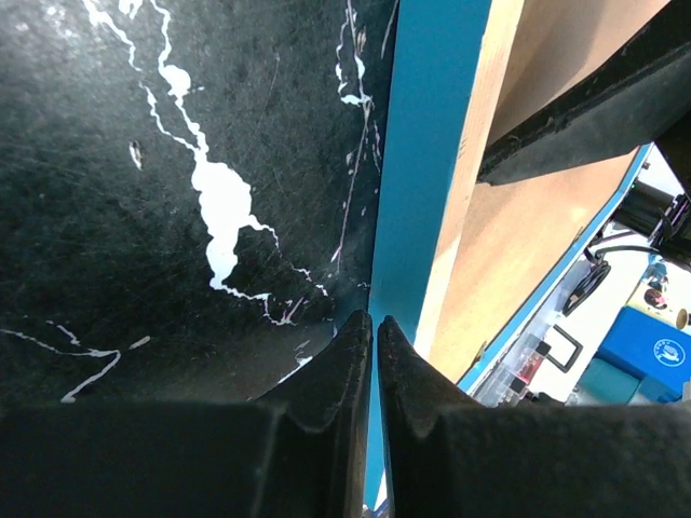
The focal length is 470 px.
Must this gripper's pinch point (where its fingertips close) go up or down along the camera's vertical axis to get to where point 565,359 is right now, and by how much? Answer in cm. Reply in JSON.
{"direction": "down", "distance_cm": 53.3}

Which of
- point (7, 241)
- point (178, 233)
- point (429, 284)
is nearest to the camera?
point (7, 241)

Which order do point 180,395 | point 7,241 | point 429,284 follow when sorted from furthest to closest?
point 429,284, point 180,395, point 7,241

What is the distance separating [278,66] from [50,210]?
0.041 meters

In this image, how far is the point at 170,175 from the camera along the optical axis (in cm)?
7.4

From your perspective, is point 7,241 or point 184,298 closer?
point 7,241

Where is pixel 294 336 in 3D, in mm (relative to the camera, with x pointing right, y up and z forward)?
(-14, -22, 132)

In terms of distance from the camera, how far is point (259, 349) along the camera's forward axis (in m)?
0.121

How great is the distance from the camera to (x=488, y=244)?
0.671ft

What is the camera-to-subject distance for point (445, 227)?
0.118 m

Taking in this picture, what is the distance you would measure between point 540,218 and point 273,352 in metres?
0.196

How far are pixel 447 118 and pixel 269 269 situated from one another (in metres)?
0.051

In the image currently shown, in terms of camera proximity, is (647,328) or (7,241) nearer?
(7,241)

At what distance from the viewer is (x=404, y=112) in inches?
4.14

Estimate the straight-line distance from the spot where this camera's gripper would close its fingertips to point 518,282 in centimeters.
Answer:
19.5

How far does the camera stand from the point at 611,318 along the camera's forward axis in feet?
8.653

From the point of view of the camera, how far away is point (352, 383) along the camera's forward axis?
3.49 inches

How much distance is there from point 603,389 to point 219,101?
301.0 cm

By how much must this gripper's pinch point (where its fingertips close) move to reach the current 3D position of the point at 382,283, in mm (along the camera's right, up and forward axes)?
(3, 12, -4)

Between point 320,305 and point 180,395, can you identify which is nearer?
point 180,395

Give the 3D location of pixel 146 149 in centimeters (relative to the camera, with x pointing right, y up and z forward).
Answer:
(-2.8, 1.6, 6.9)

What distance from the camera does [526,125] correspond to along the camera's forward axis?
0.124m

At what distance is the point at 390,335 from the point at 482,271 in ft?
0.379

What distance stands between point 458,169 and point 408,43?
29 mm

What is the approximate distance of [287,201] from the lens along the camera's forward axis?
0.325 ft

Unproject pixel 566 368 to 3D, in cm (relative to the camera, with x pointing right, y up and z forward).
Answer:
(119.9, -59.5, 243.9)

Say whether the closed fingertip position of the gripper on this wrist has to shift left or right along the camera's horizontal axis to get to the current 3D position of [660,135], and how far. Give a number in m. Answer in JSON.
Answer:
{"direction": "right", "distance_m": 0.100}
